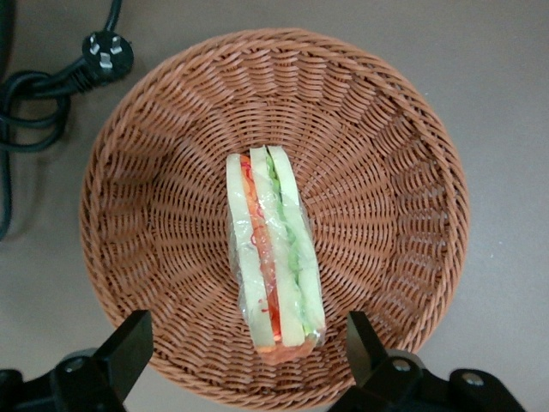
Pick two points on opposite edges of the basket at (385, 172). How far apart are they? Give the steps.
Real span: about 29.0 cm
Opposite edges: (107, 315), (437, 119)
Span in the image = sqrt((437 - 107)^2 + (315 - 119)^2) = 384 px
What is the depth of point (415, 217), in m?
0.271
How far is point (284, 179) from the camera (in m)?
0.244
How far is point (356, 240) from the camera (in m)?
0.286
